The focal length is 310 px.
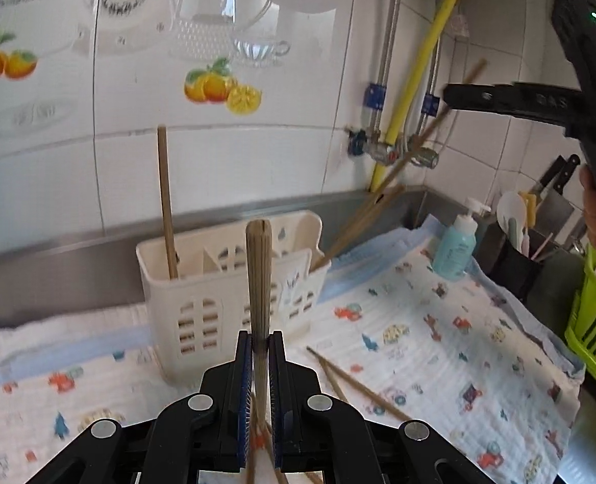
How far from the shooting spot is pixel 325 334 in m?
0.393

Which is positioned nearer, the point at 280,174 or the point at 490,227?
the point at 280,174

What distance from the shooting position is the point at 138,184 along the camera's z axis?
319 mm

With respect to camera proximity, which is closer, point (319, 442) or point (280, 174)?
point (319, 442)

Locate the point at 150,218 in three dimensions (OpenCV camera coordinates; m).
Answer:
(-0.176, -0.031, 0.347)

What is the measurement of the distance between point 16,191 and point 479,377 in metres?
0.612

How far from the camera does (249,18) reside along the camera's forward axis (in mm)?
295

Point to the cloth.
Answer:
(3, 416)

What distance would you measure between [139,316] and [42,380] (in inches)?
5.84

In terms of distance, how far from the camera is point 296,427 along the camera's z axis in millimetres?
69

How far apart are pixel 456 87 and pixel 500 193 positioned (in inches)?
18.96

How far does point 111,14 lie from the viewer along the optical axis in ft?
0.672

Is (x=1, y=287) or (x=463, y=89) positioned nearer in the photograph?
(x=463, y=89)

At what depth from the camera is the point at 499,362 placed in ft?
1.267

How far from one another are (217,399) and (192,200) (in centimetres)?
32.7

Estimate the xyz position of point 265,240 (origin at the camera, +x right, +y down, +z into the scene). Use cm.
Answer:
(-1.0, 0.0, 10.0)

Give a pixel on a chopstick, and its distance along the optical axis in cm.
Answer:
[258, 283], 10.7 cm

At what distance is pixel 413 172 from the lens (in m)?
0.649

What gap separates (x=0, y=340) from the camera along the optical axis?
22.1cm
